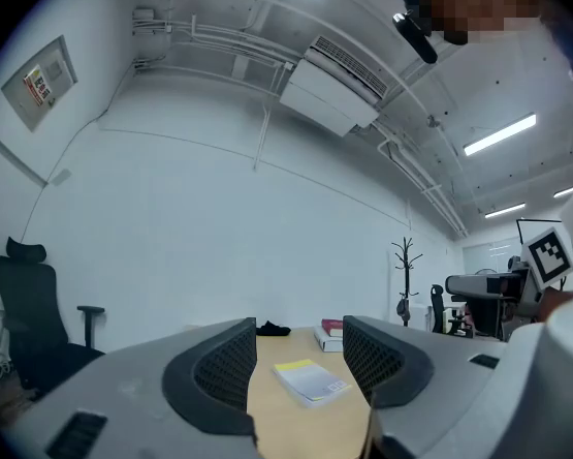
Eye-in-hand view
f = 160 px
Distance (the yellow book @ (310, 381), point (305, 177)):
1.5 metres
the yellow book @ (310, 381) camera depth:
0.4 metres
farther item, point (305, 177) vs point (308, 269):
point (305, 177)
camera-to-point (293, 267) distance:
1.2 metres
camera-to-point (254, 147) distance:
1.4 metres
